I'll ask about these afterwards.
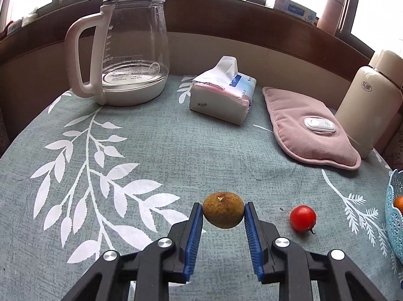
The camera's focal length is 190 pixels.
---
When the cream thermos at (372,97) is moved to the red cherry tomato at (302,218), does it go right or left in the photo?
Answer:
Left.
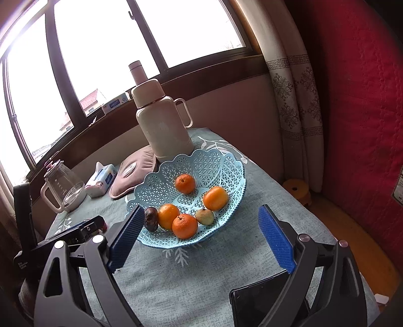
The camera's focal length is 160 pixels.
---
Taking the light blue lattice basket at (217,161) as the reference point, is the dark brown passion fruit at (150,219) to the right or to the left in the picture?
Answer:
Left.
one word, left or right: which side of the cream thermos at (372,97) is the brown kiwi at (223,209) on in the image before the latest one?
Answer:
Left.
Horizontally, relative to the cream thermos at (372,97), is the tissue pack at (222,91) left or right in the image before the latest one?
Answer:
Left.
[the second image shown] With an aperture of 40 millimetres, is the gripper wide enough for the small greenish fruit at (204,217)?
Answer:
Yes.
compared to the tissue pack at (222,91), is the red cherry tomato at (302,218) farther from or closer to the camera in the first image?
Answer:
Closer.
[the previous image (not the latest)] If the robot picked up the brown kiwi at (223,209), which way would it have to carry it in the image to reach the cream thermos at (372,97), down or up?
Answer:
Up.
